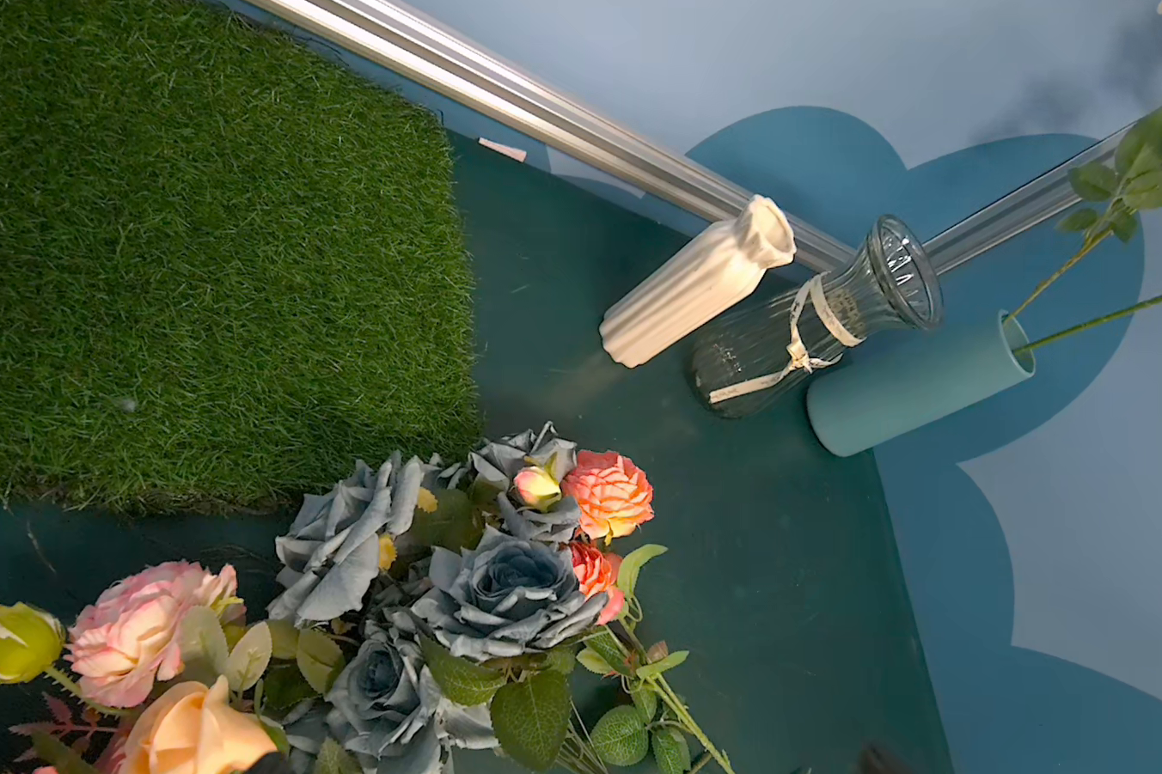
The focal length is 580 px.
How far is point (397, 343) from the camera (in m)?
0.403
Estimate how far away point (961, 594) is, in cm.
72.5
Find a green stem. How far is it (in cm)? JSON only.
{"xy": [1155, 301], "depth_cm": 58.8}
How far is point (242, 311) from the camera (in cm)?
34.9
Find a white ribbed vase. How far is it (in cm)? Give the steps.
Position in the image: (708, 276)
Endpoints: (607, 350), (785, 219)
Size in pixels = √((785 − 607)² + (350 − 219)²) = 221 px
True size ≈ 17.8 cm
Depth = focal length × true size / size in pixels = 580 × 17.8 / 221 = 46.7 cm
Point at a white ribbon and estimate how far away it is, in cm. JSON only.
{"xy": [805, 362], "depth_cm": 50.9}
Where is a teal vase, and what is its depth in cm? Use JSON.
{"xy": [897, 391], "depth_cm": 62.3}
